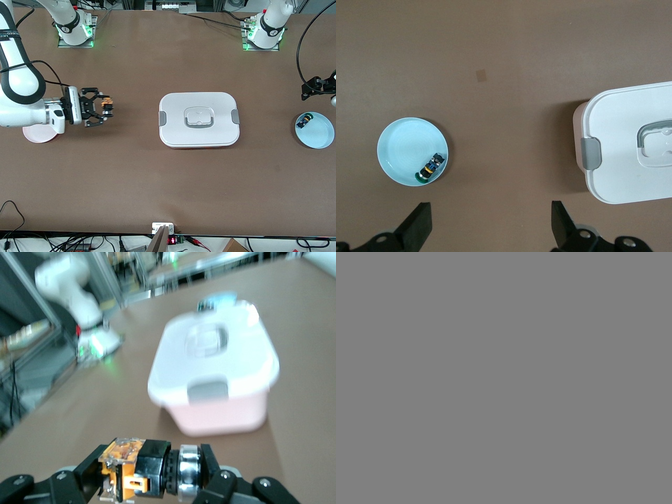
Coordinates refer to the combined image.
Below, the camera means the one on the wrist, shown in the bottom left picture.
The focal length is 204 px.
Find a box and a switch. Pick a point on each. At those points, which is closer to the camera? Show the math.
Box: pixel (220, 378), depth ~ 35.0 cm
Switch: pixel (142, 467), depth ~ 12.5 cm
Comparison: 12.5 < 35.0
Closer to the camera: switch
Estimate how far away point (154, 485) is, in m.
0.123
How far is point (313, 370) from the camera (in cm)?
48.5
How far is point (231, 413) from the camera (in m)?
0.386
